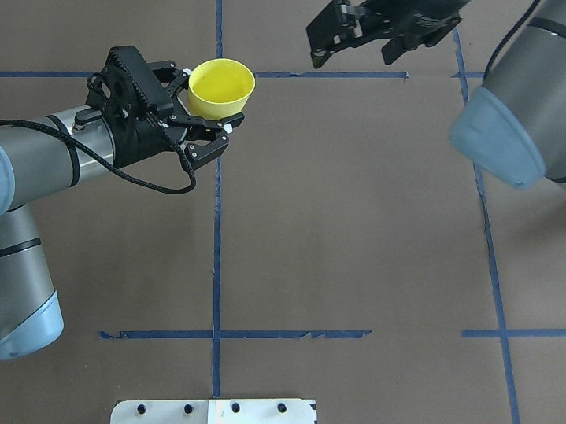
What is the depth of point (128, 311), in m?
0.765
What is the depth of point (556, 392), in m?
0.736
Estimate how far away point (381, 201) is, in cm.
82.5
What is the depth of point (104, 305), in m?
0.769
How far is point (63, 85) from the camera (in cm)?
89.1
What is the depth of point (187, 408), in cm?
70.9
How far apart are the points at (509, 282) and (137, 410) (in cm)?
54.4
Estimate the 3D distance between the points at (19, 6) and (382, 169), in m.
0.659
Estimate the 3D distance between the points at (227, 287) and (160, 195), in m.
0.166
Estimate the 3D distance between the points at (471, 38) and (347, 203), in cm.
36.5
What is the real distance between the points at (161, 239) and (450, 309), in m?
0.419
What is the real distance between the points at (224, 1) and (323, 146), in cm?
30.6
